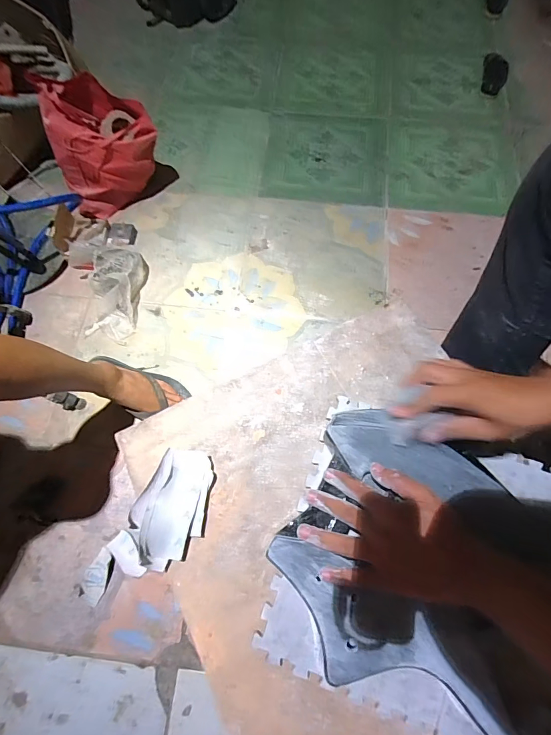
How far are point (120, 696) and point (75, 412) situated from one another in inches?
23.35

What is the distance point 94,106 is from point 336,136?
72.3cm

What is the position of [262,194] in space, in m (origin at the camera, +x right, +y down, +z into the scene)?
(-0.040, -0.534, 1.189)

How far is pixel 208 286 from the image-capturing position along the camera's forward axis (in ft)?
3.504

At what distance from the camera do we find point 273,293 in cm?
105.1

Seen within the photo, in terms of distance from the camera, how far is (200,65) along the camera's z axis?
4.609ft

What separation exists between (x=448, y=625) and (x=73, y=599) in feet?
2.462

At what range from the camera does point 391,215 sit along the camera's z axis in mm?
1135

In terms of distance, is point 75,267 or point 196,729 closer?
point 196,729

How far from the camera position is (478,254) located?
1.085m

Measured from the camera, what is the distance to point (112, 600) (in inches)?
30.67

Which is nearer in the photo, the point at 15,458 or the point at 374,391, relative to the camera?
the point at 374,391

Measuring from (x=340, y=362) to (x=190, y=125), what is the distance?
1191 mm

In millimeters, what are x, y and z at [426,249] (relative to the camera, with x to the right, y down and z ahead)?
(429, -333, 1086)

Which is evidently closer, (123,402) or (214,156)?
(123,402)

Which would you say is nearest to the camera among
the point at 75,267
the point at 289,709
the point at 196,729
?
the point at 289,709

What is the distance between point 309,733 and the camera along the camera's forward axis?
0.384m

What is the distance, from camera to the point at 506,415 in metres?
0.378

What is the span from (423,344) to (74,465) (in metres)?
0.797

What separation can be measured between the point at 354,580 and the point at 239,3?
2031 mm

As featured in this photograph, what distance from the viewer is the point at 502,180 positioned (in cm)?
116.2

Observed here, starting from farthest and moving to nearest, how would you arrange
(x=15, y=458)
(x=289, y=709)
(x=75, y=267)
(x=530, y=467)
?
(x=75, y=267) → (x=15, y=458) → (x=530, y=467) → (x=289, y=709)

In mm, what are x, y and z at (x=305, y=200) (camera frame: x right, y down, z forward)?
(90, -505, 1169)
